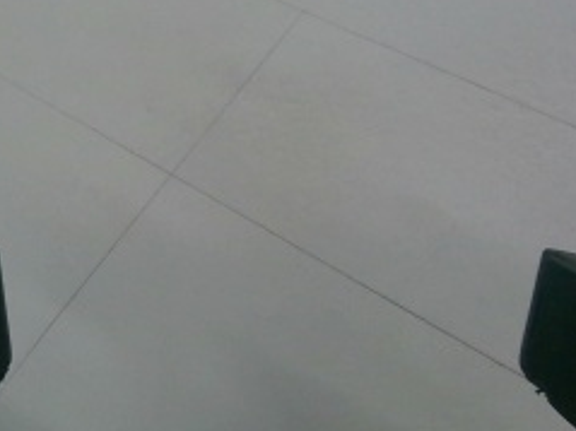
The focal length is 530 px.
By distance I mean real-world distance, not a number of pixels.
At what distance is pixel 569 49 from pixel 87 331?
0.208 m

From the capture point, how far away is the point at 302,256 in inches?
7.00

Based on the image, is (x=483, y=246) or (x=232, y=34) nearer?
(x=483, y=246)

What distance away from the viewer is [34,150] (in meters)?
0.191

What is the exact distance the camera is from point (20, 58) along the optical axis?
210 millimetres

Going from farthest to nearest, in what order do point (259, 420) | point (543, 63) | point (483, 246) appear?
1. point (543, 63)
2. point (483, 246)
3. point (259, 420)

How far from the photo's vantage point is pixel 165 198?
0.185 metres

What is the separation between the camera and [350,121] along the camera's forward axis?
203 millimetres

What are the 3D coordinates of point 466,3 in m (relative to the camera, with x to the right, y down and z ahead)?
(0.072, -0.087, 0.230)

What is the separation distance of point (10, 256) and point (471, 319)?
0.155 metres

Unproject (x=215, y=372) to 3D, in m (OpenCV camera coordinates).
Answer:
(-0.023, 0.049, 0.159)

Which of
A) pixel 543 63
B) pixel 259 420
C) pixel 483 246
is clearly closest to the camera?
pixel 259 420

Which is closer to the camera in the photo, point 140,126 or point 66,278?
point 66,278

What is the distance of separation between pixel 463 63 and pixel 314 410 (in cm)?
14.4

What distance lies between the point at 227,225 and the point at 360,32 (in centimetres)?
10.1

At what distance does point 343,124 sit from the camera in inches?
7.95

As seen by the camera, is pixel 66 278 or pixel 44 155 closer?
pixel 66 278

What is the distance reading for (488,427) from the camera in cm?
15.8

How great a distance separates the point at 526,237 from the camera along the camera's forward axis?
18.5 centimetres

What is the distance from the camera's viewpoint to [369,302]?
17.2 cm

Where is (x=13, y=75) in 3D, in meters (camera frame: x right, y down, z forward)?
(-0.114, -0.058, 0.206)

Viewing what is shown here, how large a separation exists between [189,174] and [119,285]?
0.157 feet

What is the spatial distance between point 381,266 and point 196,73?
0.344 feet
